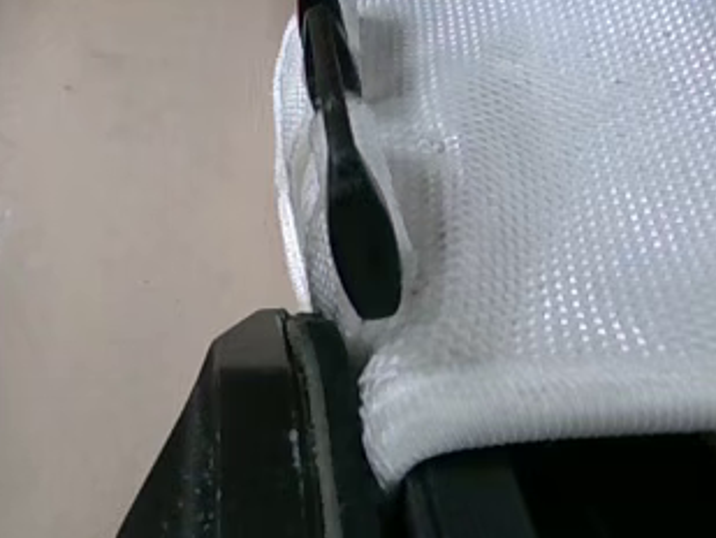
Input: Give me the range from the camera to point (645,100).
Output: 92 mm, roughly.
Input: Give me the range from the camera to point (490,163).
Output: 86 mm, roughly.
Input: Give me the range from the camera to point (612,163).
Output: 86 mm, roughly.
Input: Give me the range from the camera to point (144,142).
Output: 163 mm, roughly.
